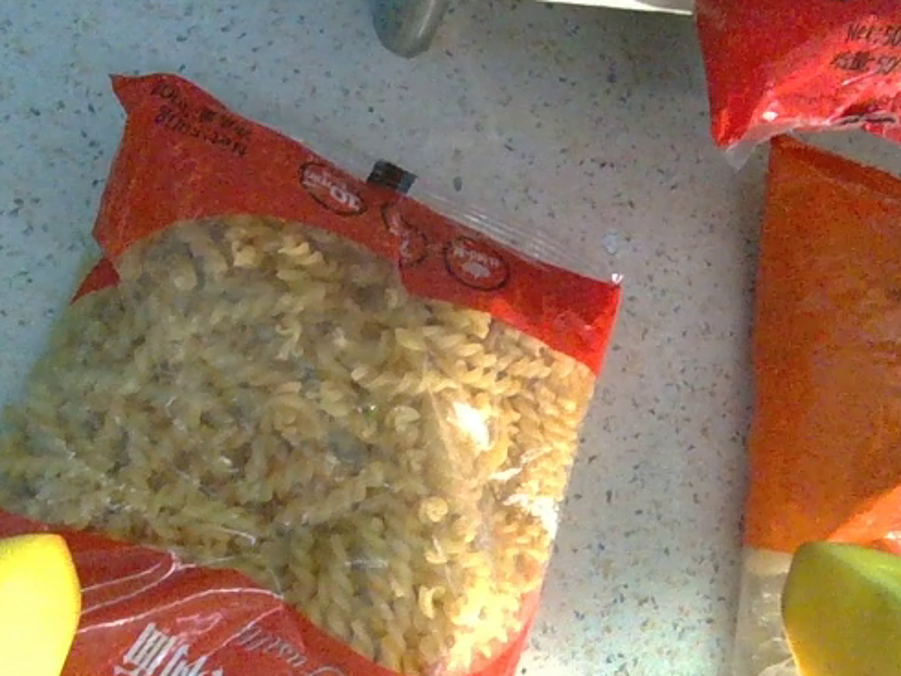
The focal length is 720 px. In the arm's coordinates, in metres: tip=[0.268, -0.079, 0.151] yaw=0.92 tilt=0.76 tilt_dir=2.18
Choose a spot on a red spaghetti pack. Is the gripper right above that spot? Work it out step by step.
Red spaghetti pack: at (293, 428)
Going straight down, the gripper lands at: (321, 536)
Gap right in the image ≈ -0.008 m
Gap up in the image ≈ 0.028 m
Image right, in the arm's axes = (cos(yaw), sin(yaw)) = (cos(0.92), sin(0.92)) = (0.606, 0.796)
Image up, in the arm's axes = (-sin(yaw), cos(yaw)) = (-0.796, 0.606)
Move = gap right × image right + gap up × image up = -0.008 × (0.606, 0.796) + 0.028 × (-0.796, 0.606) = (-0.027, 0.011) m
New position = tip + move = (0.268, -0.079) + (-0.027, 0.011) = (0.241, -0.068) m
Length of the move = √((-0.027)² + 0.011²) = 0.029 m
Lined up (within 0.02 m)? 0.029 ≥ 0.02, so no
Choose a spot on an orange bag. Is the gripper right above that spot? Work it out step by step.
Orange bag: at (878, 450)
Going straight down, the gripper lands at: (321, 536)
Gap right in the image ≈ 0.180 m
Gap up in the image ≈ 0.026 m
Image right, in the arm's axes = (cos(yaw), sin(yaw)) = (cos(0.92), sin(0.92)) = (0.606, 0.796)
Image up, in the arm's axes = (-sin(yaw), cos(yaw)) = (-0.796, 0.606)
Move = gap right × image right + gap up × image up = 0.180 × (0.606, 0.796) + 0.026 × (-0.796, 0.606) = (0.088, 0.159) m
New position = tip + move = (0.268, -0.079) + (0.088, 0.159) = (0.356, 0.080) m
Length of the move = √(0.088² + 0.159²) = 0.182 m
Lined up (within 0.02 m)? 0.182 ≥ 0.02, so no
